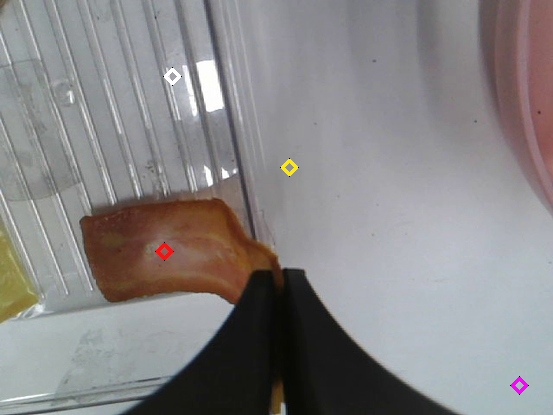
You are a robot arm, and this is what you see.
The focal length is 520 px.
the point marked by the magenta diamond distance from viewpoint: 9.3 inches
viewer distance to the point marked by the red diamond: 8.2 inches
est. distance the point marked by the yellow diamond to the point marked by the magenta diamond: 5.7 inches
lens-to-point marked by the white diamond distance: 7.5 inches
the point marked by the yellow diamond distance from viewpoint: 7.8 inches
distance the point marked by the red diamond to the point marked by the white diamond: 2.7 inches
